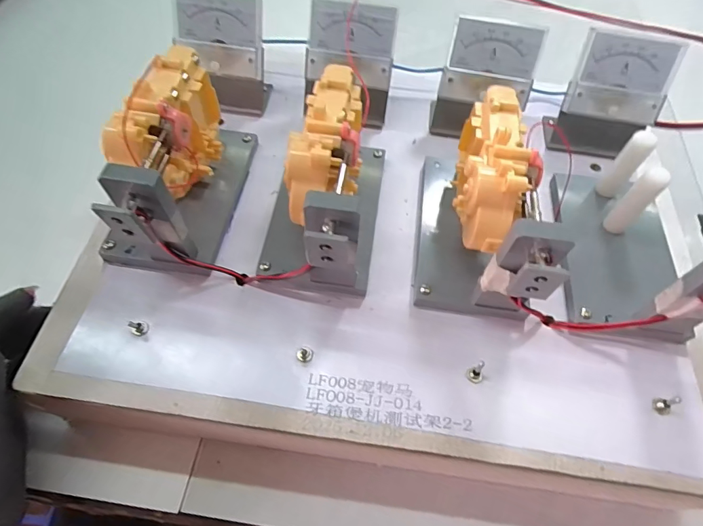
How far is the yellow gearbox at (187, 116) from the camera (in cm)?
26.4
